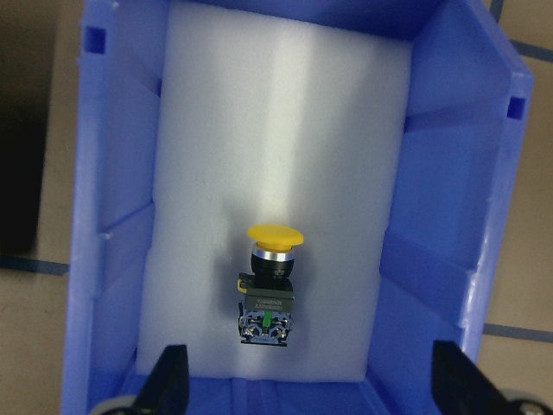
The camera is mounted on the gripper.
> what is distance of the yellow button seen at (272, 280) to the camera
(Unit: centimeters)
27 centimeters.
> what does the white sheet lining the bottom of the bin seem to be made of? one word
foam
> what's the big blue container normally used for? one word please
storage
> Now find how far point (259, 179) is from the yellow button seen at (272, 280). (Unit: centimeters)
7 centimeters.
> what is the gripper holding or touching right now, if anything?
nothing, it's empty
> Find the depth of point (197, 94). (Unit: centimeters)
28 centimeters.
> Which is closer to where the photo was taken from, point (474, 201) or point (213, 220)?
Point (474, 201).
